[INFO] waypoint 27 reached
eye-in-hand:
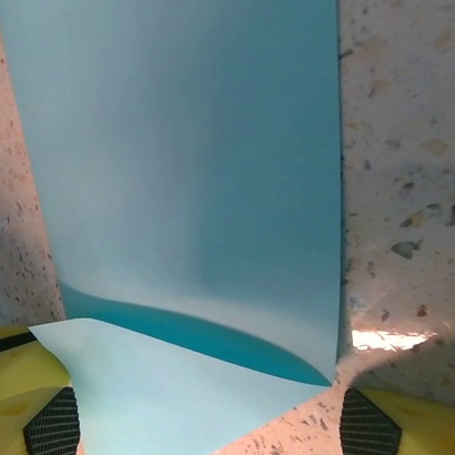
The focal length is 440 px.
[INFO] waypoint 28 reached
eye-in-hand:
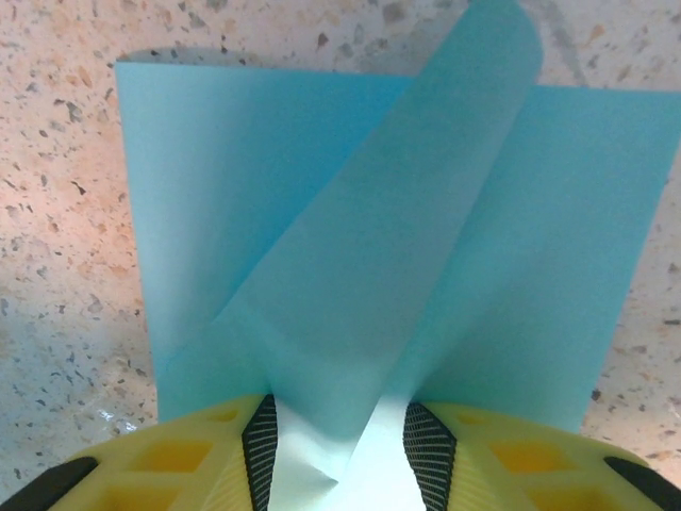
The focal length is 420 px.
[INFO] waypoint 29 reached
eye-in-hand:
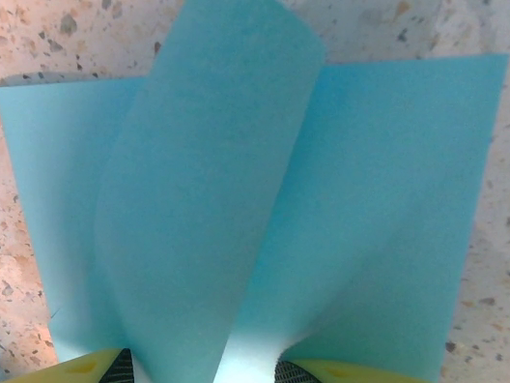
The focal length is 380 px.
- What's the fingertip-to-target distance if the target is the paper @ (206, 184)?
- Approx. 0.046 m.
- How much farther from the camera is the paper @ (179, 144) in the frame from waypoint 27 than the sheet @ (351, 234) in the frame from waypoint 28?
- 0.021 m.
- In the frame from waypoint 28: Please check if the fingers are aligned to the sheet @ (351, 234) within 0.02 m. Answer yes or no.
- No.
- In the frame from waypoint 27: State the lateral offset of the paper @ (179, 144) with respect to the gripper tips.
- Left by 0.007 m.
